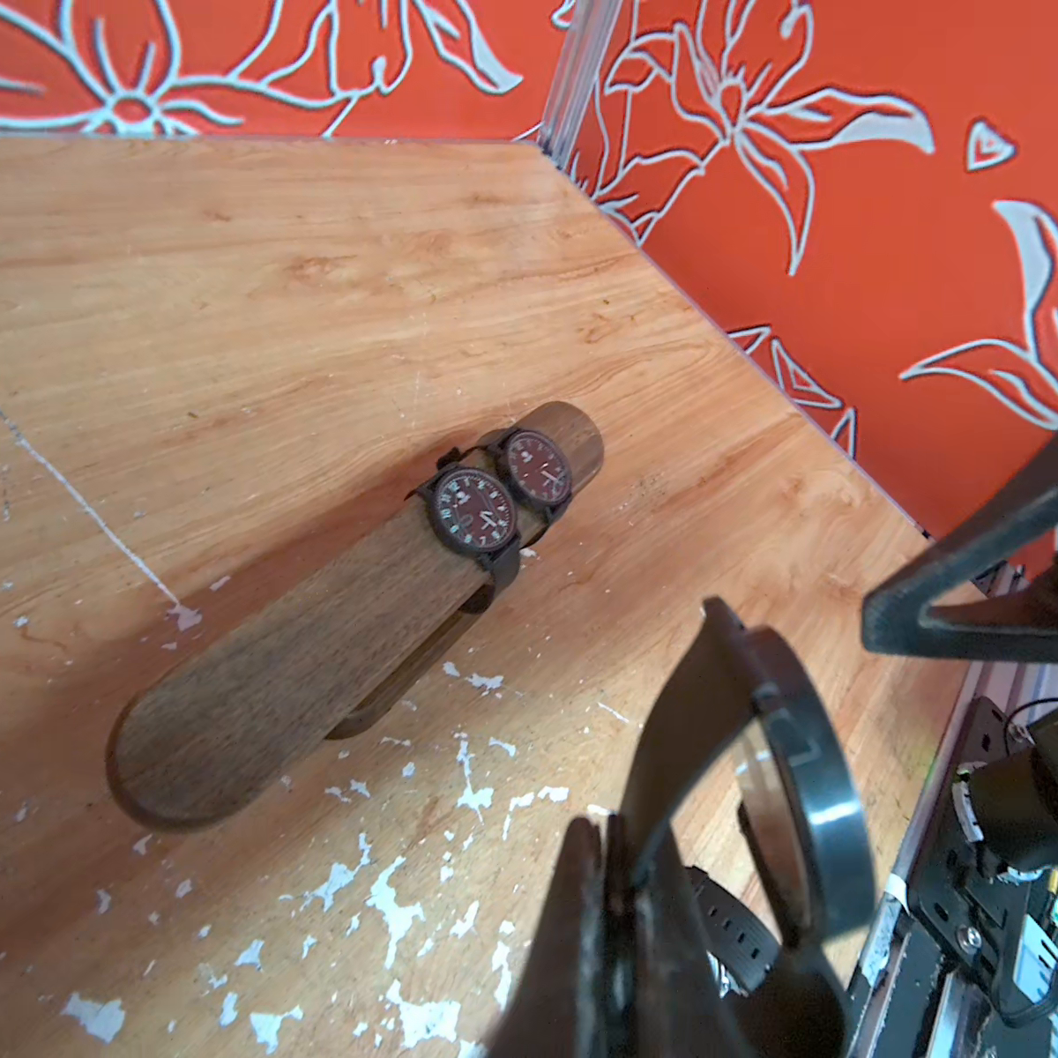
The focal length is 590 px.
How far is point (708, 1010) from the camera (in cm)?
6.0
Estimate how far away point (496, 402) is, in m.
0.448
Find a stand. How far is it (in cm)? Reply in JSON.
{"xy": [348, 624], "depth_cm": 22.7}
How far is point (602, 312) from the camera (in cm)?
58.2
